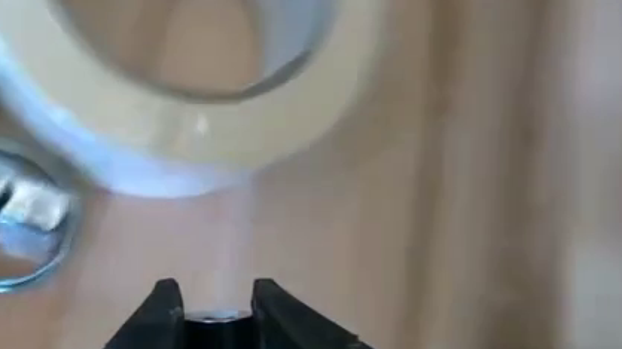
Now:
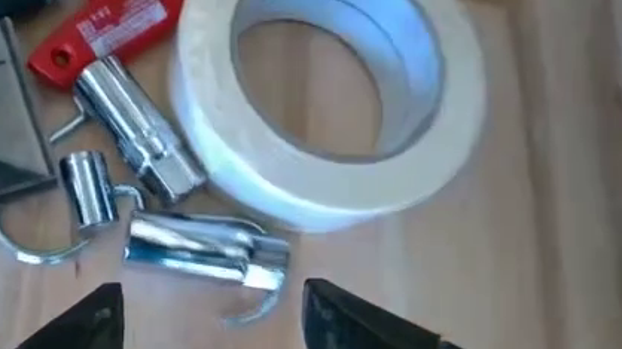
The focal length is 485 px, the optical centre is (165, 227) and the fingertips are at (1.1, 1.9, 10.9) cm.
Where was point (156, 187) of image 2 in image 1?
out of view
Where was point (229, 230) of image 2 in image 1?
out of view
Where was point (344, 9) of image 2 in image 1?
out of view
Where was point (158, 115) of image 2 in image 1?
out of view
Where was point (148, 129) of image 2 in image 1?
out of view
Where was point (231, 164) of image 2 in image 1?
[8, 68]
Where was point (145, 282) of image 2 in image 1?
out of view
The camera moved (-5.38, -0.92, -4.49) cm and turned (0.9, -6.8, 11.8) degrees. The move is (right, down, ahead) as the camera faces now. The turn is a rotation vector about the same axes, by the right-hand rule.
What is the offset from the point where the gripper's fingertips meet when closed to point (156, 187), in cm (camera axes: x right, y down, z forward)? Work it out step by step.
Same point in image 1: out of view, so can't triangulate
Depth ≈ 17.2 cm
Right of the camera = (x − centre x) × depth / focal length = (156 − 165) × 17.2 / 485 = -0.3 cm
Down from the camera = (y − centre y) × depth / focal length = (187 − 227) × 17.2 / 485 = -1.4 cm
From the fingertips = (right, down, depth) − fingertips = (-0.3, -1.4, 17.2) − (1.1, 1.9, 10.9) = (-1.4, -3.3, 6.3) cm
Between the fingers? no
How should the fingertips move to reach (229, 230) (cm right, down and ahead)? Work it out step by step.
Same point in image 1: out of view, so can't triangulate
Depth ≈ 17.0 cm
Right of the camera = (x − centre x) × depth / focal length = (229 − 165) × 17.0 / 485 = 2.2 cm
Down from the camera = (y − centre y) × depth / focal length = (230 − 227) × 17.0 / 485 = 0.1 cm
From the fingertips = (right, down, depth) − fingertips = (2.2, 0.1, 17.0) − (1.1, 1.9, 10.9) = (1.1, -1.8, 6.1) cm
Between the fingers? no
